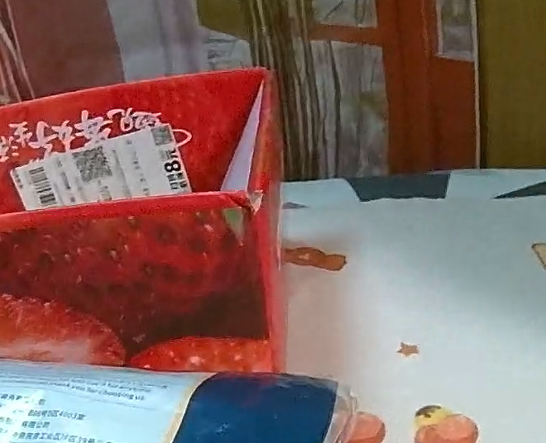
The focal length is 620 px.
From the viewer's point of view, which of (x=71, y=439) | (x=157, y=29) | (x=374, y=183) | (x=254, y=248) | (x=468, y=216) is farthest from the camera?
(x=157, y=29)

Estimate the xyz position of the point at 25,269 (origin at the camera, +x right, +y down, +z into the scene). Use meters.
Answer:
(-0.093, 0.016, 0.220)

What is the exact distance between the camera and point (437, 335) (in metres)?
0.339

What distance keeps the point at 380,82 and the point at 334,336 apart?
392 mm

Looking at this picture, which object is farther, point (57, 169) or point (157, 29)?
point (157, 29)

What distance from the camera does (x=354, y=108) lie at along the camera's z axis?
2.202ft

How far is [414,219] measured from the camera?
0.482 metres

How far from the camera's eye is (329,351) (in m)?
0.332

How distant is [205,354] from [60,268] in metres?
0.065

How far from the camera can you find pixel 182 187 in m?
0.438

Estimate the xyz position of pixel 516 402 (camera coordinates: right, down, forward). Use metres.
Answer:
(0.125, 0.081, 0.284)

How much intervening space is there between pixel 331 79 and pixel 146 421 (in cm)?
56.7

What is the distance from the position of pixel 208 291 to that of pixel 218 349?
0.086ft

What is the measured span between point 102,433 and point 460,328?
0.257 meters

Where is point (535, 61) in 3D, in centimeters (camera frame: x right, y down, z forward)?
(28.5, -18.4, 61.1)

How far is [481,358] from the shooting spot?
31.7 cm

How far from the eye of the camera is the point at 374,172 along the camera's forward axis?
2.290ft

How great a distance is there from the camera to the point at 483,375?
0.999ft

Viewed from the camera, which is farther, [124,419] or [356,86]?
[356,86]

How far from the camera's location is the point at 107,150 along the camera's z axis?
1.407 ft

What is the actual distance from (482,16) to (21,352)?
0.586 m

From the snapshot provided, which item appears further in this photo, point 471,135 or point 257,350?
point 471,135

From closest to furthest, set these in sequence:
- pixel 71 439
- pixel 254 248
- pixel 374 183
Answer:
pixel 71 439, pixel 254 248, pixel 374 183
